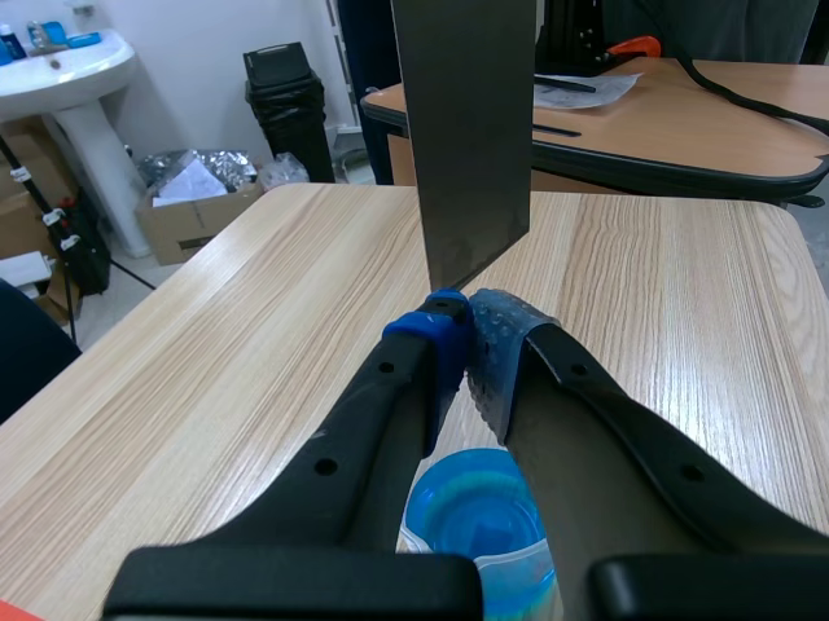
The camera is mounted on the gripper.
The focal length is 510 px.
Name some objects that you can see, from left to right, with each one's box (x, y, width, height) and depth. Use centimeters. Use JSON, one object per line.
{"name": "black tripod", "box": [0, 136, 155, 207], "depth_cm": 176.6}
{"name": "white sink", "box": [0, 30, 149, 227], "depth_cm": 177.9}
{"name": "cardboard box", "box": [0, 116, 78, 90], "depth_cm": 189.7}
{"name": "cardboard box", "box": [0, 193, 58, 66], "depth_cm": 172.1}
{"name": "cardboard box", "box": [34, 261, 48, 64], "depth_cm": 168.8}
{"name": "cardboard box", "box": [136, 182, 127, 83], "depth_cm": 198.2}
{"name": "white paper sheet", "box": [153, 159, 75, 48], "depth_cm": 198.9}
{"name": "black trash bin", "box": [244, 43, 90, 139], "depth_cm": 204.7}
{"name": "clear plastic bag", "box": [259, 153, 51, 38], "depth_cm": 212.0}
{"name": "blue plastic cup", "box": [402, 449, 154, 171], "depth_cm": 27.1}
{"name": "white paper sheet", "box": [534, 74, 108, 35], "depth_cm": 75.9}

